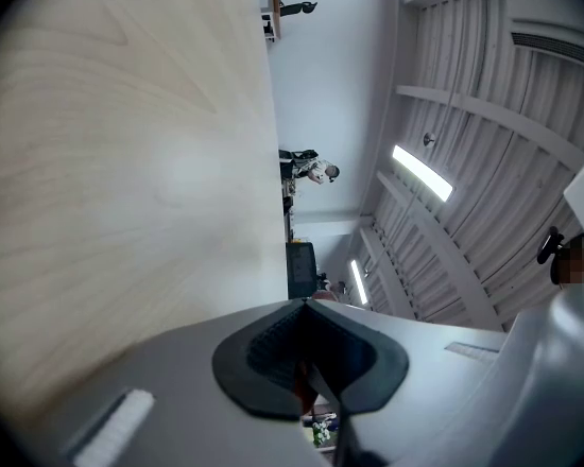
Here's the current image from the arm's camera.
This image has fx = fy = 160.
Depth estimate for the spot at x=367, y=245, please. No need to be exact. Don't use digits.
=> thirteen feet
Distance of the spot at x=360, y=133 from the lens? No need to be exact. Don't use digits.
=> nine feet
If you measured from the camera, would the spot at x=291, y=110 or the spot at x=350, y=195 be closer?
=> the spot at x=291, y=110
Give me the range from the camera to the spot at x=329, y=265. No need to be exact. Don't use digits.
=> seventeen feet
